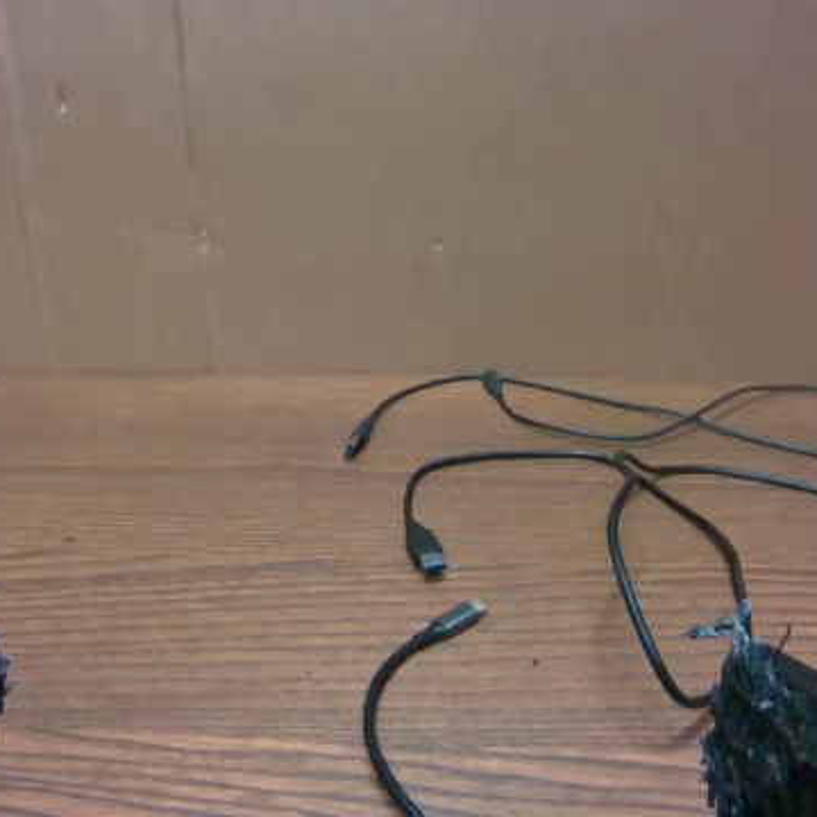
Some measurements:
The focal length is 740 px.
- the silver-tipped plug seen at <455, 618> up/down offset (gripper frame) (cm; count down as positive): 17.2
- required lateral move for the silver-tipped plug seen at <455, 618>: right
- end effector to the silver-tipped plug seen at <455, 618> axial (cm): 21.1
